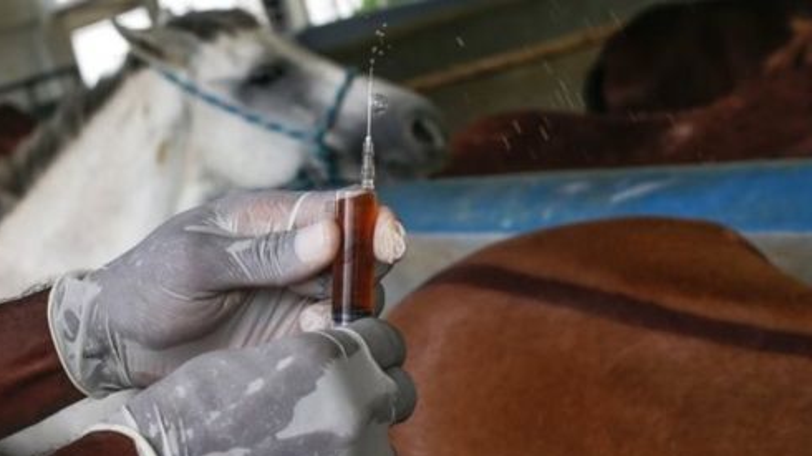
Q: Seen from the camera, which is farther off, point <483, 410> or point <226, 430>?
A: point <483, 410>
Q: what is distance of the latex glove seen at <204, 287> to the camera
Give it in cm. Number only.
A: 86.0
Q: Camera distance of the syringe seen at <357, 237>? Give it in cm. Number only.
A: 82.5
